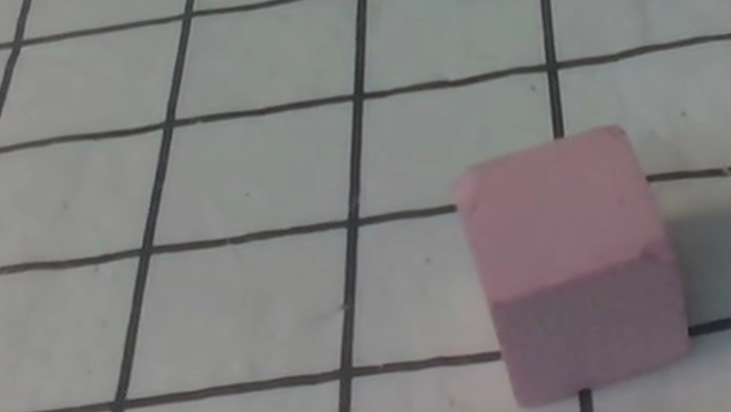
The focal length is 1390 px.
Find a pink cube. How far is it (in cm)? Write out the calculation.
Position in the image: (556, 205)
Opposite edges: (540, 146), (612, 381)
Span in pixels = sqrt((612 - 540)^2 + (381 - 146)^2) = 246 px
Real span ≈ 4.6 cm
Depth = focal length * real span / span in pixels = 1390 * 4.6 / 246 = 26.0 cm
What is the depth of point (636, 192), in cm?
25.4
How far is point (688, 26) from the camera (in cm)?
33.2
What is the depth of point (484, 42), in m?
0.343
